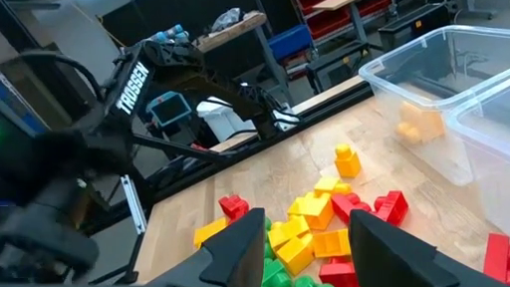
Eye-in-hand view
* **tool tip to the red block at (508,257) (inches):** 12.3
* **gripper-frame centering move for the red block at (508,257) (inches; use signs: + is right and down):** (8.6, 5.7)
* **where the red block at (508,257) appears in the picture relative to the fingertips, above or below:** below
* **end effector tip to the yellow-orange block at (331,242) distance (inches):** 13.9
